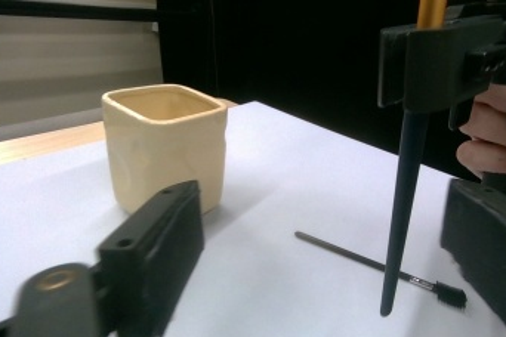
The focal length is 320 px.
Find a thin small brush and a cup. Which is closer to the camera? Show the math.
Thin small brush: at (451, 296), depth ≈ 28.1 cm
Cup: at (151, 164), depth ≈ 25.2 cm
Compare the depths: 25.2 < 28.1
Answer: cup
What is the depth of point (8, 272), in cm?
23.1
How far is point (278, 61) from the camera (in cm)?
117.7
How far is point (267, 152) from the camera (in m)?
0.468
